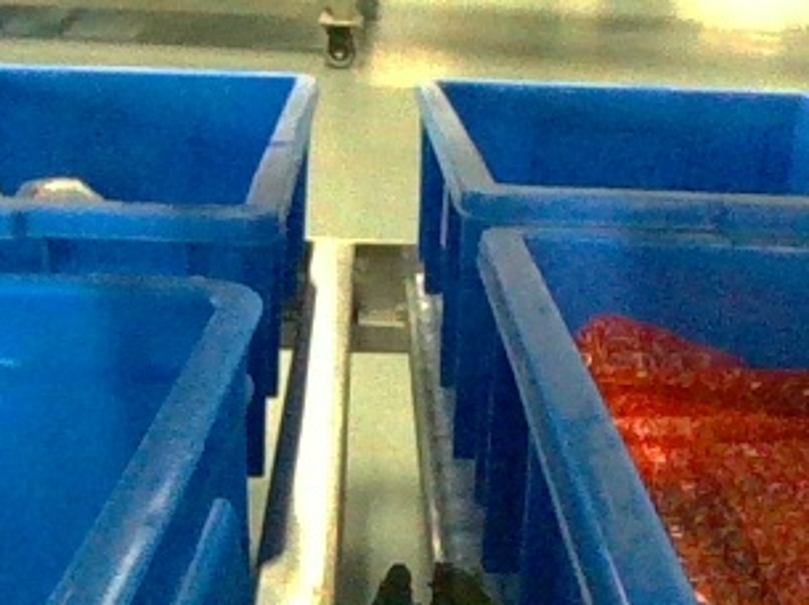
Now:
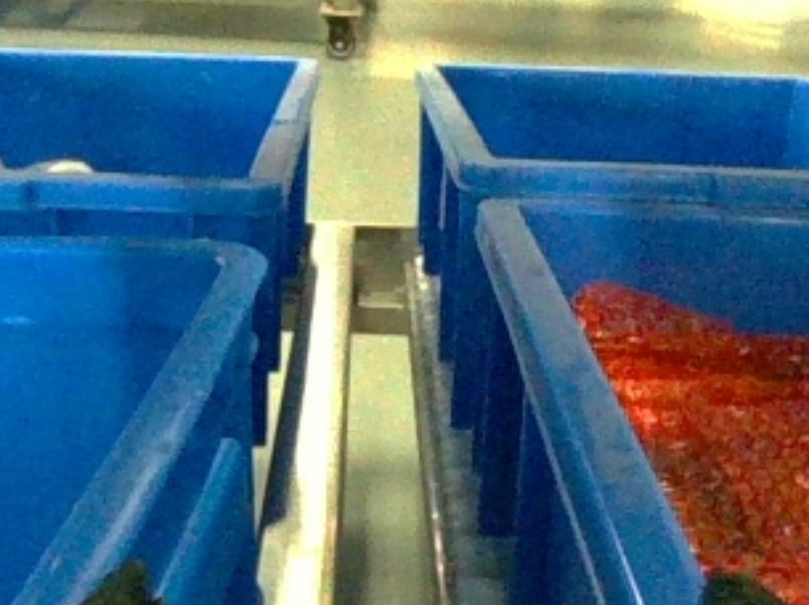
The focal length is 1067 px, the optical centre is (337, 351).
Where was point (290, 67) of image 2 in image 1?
[288, 84]
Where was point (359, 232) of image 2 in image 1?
[358, 249]
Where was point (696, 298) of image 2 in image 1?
[704, 329]
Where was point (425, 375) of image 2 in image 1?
[426, 398]
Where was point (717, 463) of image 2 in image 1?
[729, 506]
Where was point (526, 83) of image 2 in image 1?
[528, 101]
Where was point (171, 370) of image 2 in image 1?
[162, 427]
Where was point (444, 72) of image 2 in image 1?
[445, 89]
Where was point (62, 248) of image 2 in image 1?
[51, 287]
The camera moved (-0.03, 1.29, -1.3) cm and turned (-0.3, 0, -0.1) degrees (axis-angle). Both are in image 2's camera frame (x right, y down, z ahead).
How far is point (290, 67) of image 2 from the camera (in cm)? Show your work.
In image 1: (288, 84)
Lens distortion: small
Without the rotation = (288, 84) rotated by (0.3, 0, 0.1) degrees = (288, 78)
Disparity in y = 78 - 67 = 11 px
Pixels from centre = 78 - 351 = -273 px
Depth = (focal length * move down - pixels from centre * move ahead) / disparity = (1067 * 1.29 - (-273) * (-1.3)) / 11 = (1376.43 - 354.9) / 11 = 1021.53 / 11 = 92.9 cm
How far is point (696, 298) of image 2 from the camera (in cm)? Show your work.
In image 1: (704, 329)
Lens distortion: small
Without the rotation = (704, 329) rotated by (0.3, 0, 0.1) degrees = (704, 324)
Disparity in y = 324 - 298 = 26 px
Pixels from centre = 324 - 351 = -27 px
Depth = (focal length * move down - pixels from centre * move ahead) / disparity = (1067 * 1.29 - (-27) * (-1.3)) / 26 = (1376.43 - 35.1) / 26 = 1341.33 / 26 = 51.6 cm
